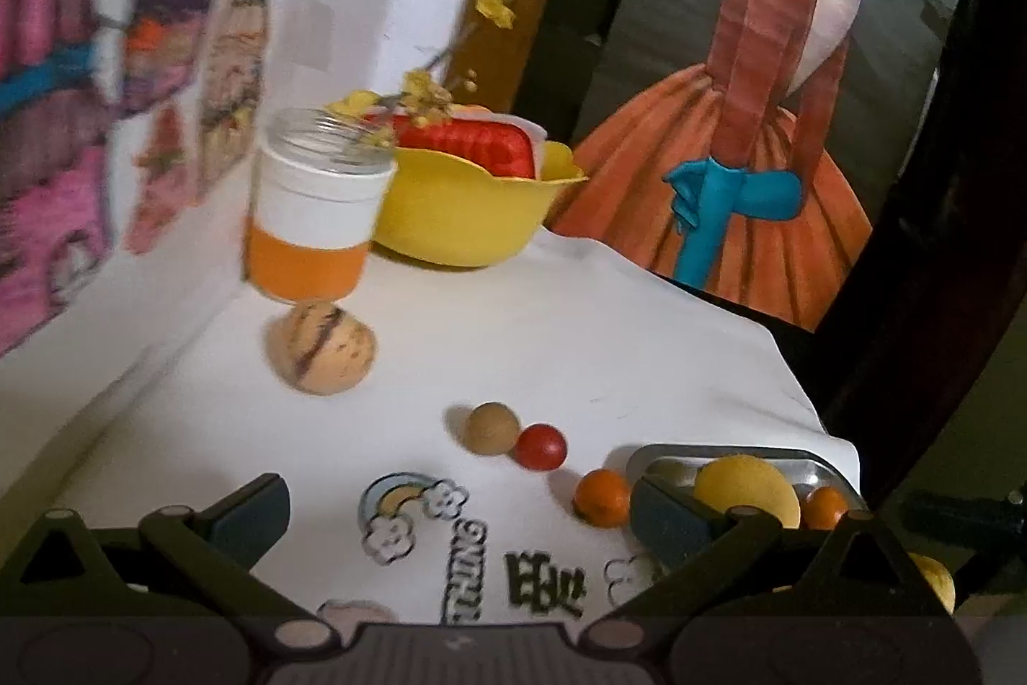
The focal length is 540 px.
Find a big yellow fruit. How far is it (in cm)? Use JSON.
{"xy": [747, 488], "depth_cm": 22.2}
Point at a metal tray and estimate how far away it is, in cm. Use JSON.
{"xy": [672, 458], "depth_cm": 28.5}
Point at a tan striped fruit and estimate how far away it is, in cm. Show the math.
Pixel: (323, 347)
Endpoints: (288, 312), (355, 387)
Apparent span = sqrt((355 - 288)^2 + (387 - 312)^2) = 101 px
Actual span: about 4.9 cm
Depth = focal length * actual span / apparent span = 540 * 4.9 / 101 = 26.2 cm
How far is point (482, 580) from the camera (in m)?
0.204
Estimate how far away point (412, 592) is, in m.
0.190
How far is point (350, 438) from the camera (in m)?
0.248
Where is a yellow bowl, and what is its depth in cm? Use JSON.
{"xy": [461, 210], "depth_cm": 36.0}
